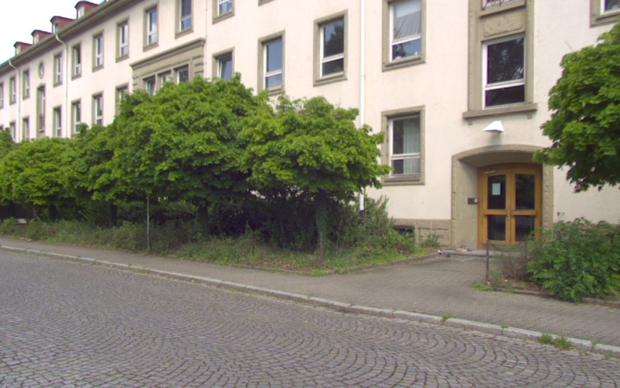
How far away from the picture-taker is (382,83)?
55.9 feet

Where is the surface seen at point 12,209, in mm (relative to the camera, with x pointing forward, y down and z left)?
(28388, 803, 15920)

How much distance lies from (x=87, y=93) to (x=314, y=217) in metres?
22.3

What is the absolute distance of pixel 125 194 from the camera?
18.6 metres

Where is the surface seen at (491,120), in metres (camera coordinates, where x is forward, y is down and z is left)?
(14.68, -1.86, -4.74)

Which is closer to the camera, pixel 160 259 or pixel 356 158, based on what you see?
pixel 356 158

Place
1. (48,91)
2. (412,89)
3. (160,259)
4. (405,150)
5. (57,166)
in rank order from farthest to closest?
(48,91) > (57,166) > (405,150) > (412,89) > (160,259)

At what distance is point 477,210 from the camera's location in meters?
15.5

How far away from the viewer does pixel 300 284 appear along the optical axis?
1076 cm

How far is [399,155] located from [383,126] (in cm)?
101

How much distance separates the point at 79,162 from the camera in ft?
61.6

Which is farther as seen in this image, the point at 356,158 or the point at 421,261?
the point at 421,261

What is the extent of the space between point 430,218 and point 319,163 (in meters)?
5.55

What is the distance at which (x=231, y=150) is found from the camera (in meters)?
14.3

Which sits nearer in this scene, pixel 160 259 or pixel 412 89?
pixel 160 259

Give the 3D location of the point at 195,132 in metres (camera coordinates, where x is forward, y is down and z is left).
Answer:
(14.16, -1.55, 3.00)

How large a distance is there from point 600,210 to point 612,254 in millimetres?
4466

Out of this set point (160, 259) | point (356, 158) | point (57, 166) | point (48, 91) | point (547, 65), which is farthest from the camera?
point (48, 91)

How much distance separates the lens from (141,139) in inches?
580

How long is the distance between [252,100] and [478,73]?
6477 millimetres

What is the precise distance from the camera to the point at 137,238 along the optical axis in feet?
55.7

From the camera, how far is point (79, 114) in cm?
3681

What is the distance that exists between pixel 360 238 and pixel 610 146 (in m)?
8.34
